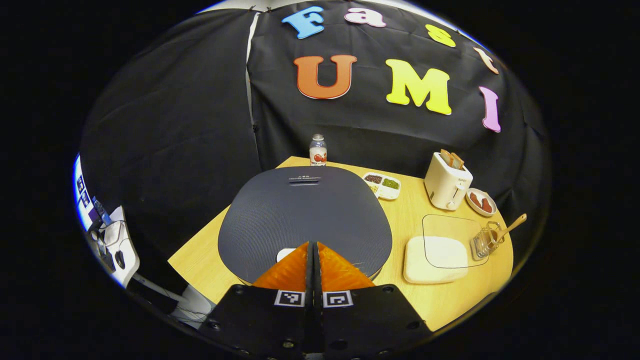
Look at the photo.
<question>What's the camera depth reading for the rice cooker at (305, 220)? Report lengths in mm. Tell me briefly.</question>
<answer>Roughly 177 millimetres from the viewpoint.</answer>
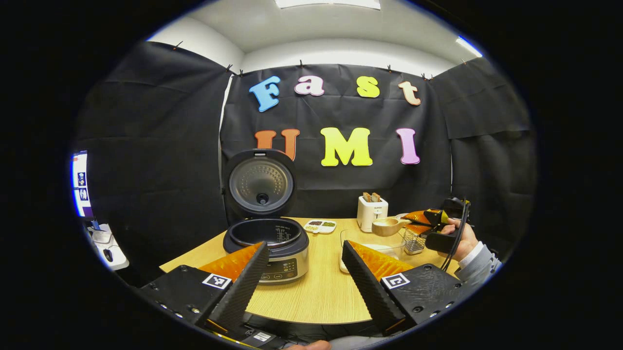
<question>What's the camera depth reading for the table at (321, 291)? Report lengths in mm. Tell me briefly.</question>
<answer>Roughly 276 millimetres from the viewpoint.</answer>
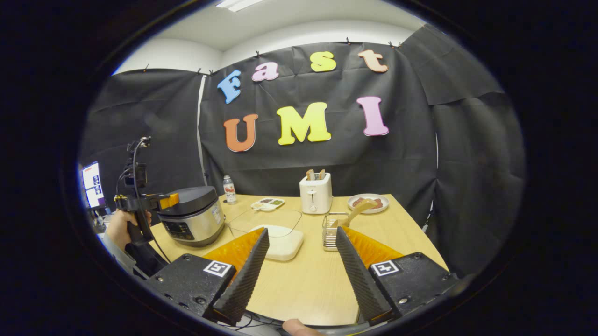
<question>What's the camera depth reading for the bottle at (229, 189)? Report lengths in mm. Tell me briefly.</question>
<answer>Roughly 812 millimetres from the viewpoint.</answer>
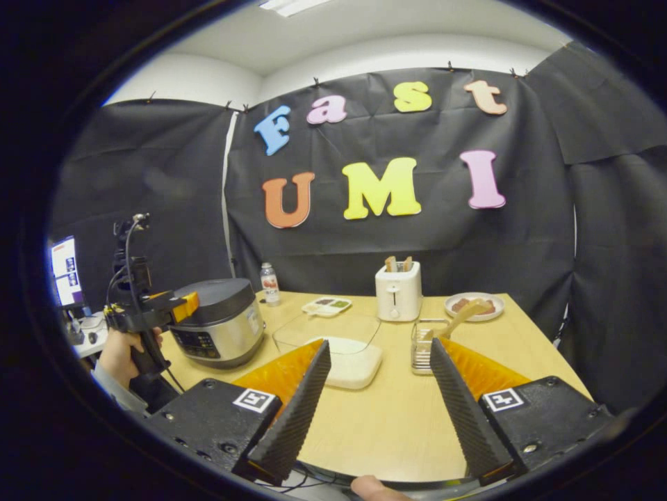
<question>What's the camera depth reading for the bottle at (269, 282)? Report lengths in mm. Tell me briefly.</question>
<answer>Roughly 875 millimetres from the viewpoint.</answer>
